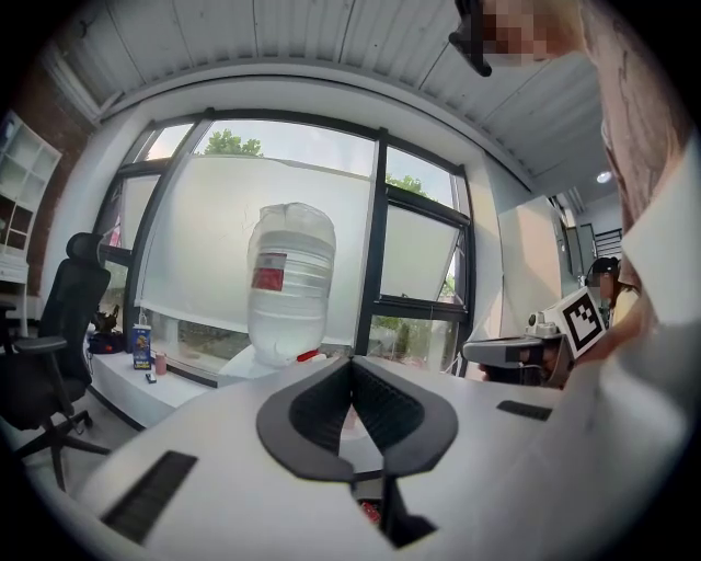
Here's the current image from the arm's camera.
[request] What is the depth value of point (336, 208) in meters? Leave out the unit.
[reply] 1.085
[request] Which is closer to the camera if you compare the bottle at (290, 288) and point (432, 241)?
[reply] bottle at (290, 288)
